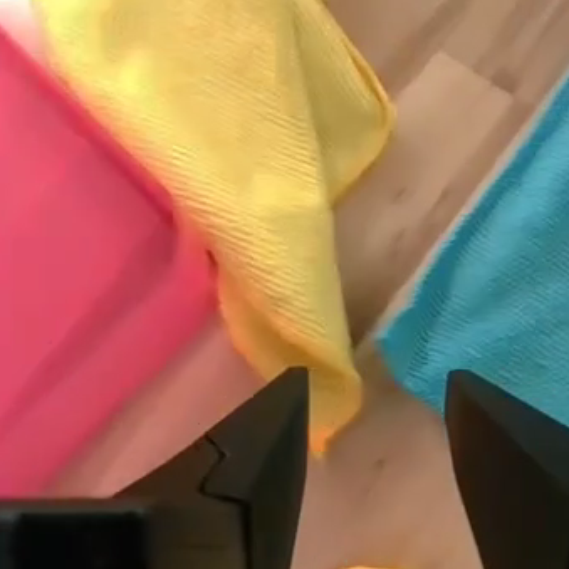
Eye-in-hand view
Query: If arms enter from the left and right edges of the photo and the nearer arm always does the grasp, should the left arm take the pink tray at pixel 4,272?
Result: yes
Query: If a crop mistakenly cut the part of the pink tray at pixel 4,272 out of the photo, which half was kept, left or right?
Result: right
